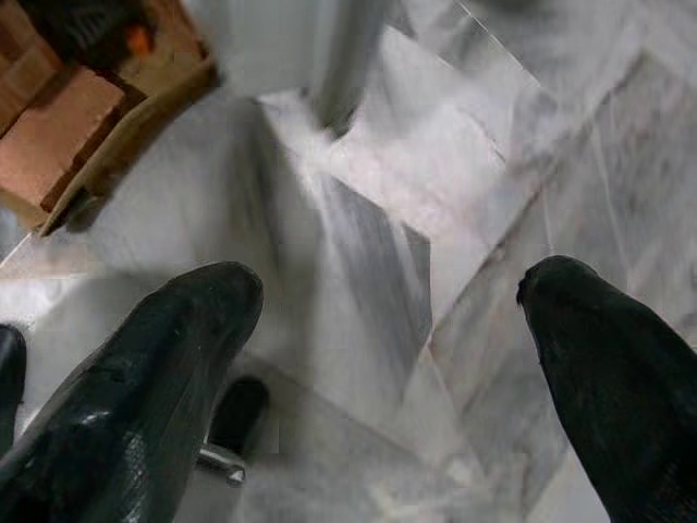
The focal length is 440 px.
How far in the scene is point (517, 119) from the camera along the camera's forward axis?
0.82 meters

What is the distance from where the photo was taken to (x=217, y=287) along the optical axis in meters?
0.08

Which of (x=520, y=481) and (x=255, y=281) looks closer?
(x=255, y=281)

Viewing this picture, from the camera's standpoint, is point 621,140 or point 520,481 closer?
point 520,481

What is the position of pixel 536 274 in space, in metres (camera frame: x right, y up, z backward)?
(0.041, -0.004, -0.097)

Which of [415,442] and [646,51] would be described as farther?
[646,51]

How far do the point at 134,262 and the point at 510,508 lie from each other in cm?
69.5

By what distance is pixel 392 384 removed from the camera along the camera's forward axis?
0.69 metres

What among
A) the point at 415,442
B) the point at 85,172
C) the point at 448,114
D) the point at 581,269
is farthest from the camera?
the point at 448,114

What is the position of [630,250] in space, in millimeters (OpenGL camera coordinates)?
(523, 12, -817)

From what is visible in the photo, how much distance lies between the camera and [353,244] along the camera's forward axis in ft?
2.36

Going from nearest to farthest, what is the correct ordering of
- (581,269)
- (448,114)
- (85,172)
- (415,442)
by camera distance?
(581,269)
(85,172)
(415,442)
(448,114)

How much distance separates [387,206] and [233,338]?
0.67 meters

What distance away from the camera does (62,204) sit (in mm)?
566

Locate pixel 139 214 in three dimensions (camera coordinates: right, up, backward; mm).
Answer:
(-310, 63, -657)

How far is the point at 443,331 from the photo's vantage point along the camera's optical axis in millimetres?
717

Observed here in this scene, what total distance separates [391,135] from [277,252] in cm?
28.7

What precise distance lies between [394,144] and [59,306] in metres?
0.57

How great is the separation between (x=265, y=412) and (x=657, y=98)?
943mm

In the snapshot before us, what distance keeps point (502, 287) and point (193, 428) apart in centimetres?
74.6

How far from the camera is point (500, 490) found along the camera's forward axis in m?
0.70

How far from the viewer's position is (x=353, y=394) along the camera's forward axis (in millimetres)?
680

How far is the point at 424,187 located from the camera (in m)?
0.76
